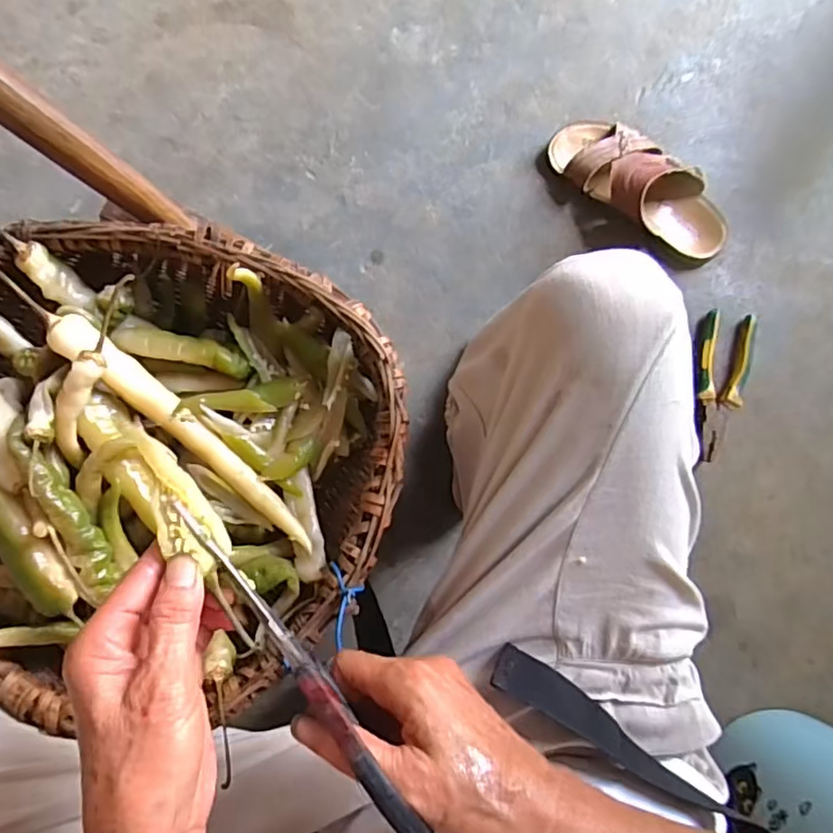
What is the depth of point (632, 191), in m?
0.738
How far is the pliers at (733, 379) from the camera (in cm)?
79.8
